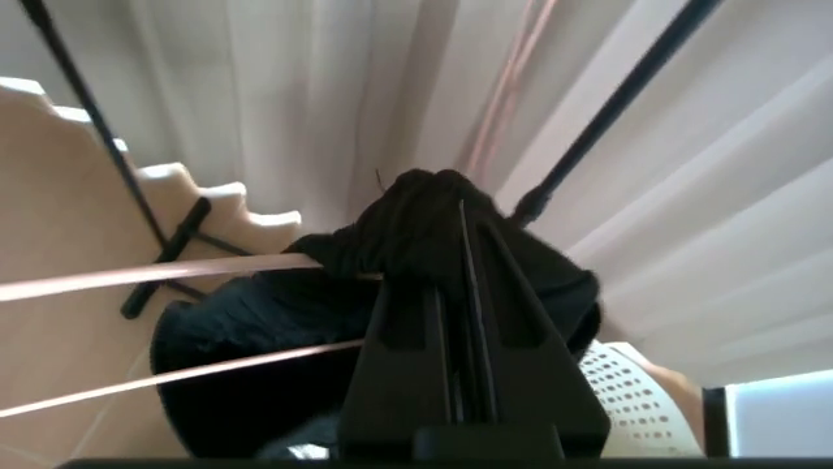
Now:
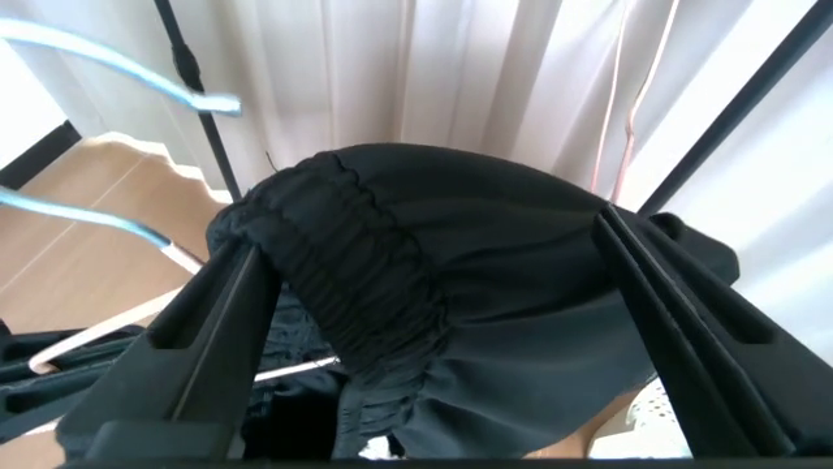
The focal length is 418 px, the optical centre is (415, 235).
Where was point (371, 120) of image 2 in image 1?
[277, 73]
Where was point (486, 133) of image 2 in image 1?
[402, 89]
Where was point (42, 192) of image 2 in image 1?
out of view
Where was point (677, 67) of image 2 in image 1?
[594, 23]
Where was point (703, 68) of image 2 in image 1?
[619, 26]
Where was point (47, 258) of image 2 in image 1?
out of view
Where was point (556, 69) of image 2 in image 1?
[473, 20]
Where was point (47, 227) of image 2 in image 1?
out of view
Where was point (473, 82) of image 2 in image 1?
[385, 31]
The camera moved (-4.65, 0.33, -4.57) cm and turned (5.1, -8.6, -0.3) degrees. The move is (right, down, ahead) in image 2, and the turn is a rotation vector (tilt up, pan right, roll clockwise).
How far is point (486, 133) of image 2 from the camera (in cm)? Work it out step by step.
Match in image 1: (402, 89)
Lens distortion: small
Without the rotation = (402, 89) rotated by (-5.1, 8.6, 0.3) degrees = (465, 129)
Parallax in x = 465 - 486 = -21 px
Pixels from centre = 465 - 415 = 50 px
Depth = (focal length · move right - pixels from centre · move ahead) / parallax = (418 · (-4.65) - 50 · (-4.57)) / (-21) = (-1943.7 - (-228.5)) / (-21) = -1715.2 / (-21) = 81.7 cm
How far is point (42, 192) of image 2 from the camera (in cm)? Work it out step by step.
Match in image 1: out of view, so can't triangulate
Estimated depth ≈ 150.4 cm
